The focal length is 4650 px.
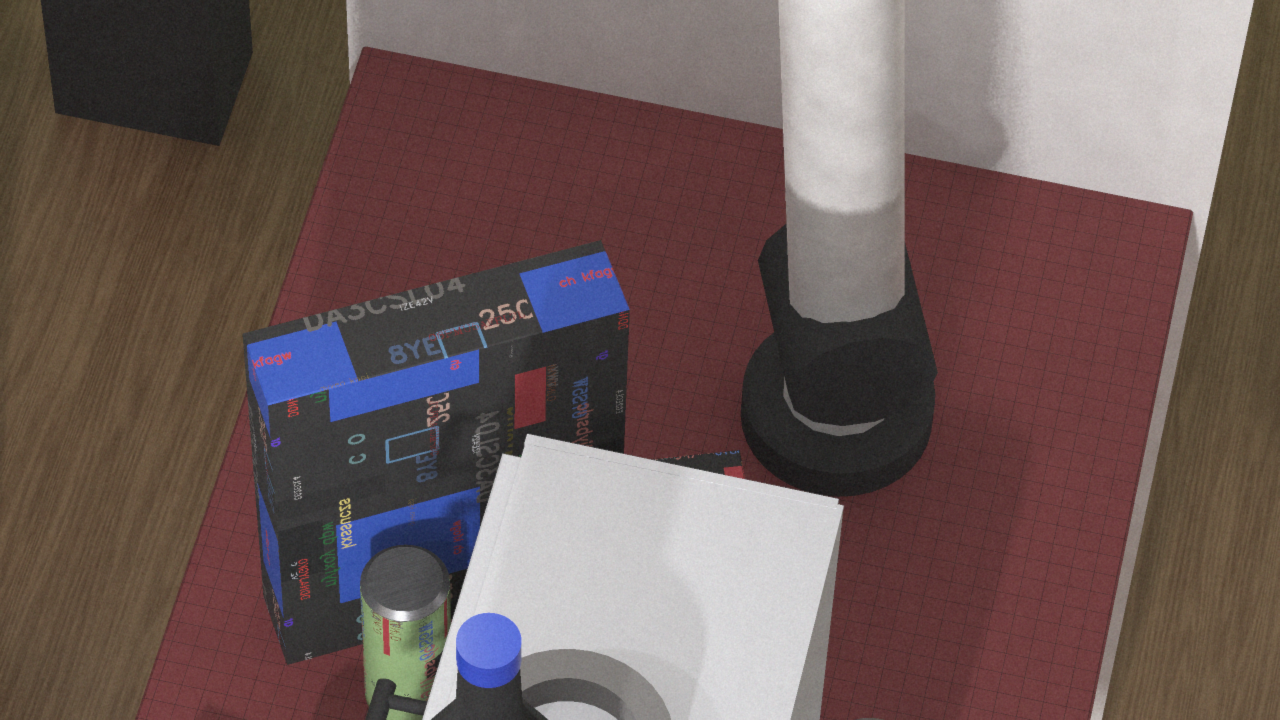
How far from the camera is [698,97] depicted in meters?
3.098

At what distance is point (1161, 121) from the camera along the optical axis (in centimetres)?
300.8

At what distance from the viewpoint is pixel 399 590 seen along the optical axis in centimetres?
273.6

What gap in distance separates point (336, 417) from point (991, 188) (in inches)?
23.82

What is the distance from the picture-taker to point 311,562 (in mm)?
2773

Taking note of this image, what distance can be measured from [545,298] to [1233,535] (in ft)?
4.831

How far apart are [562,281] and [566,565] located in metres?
0.233

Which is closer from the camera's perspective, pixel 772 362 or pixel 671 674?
pixel 671 674

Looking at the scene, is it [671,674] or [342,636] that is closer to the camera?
[671,674]

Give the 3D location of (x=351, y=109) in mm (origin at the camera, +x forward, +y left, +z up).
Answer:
(3105, 193, 167)

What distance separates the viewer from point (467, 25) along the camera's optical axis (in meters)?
3.092

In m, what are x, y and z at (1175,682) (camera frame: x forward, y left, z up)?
(3.931, -0.452, -0.272)

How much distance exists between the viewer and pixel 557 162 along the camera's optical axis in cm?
308.5

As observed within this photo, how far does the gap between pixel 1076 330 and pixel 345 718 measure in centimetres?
55.0

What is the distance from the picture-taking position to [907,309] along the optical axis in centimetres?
284.0

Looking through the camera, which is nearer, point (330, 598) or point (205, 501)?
point (330, 598)

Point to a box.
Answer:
[418, 423]

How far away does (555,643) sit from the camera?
2476mm
